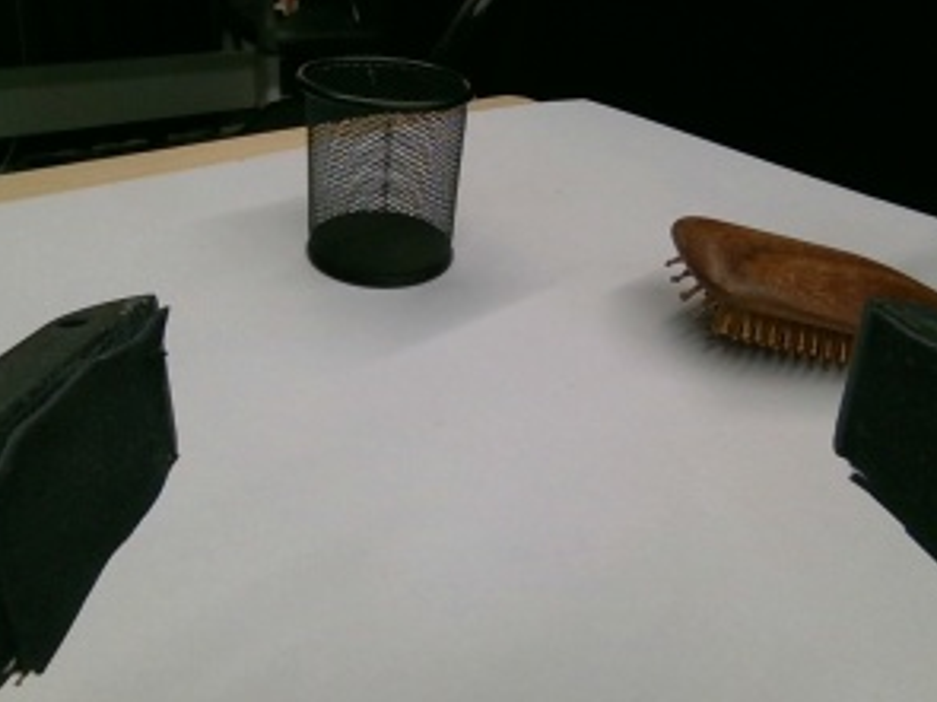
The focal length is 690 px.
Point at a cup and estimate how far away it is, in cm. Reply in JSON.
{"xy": [385, 173], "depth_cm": 33.3}
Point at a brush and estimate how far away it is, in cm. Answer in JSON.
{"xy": [808, 293], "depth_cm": 31.1}
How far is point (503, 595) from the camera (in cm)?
21.7
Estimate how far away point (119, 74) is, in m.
1.614
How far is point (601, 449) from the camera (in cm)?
27.8
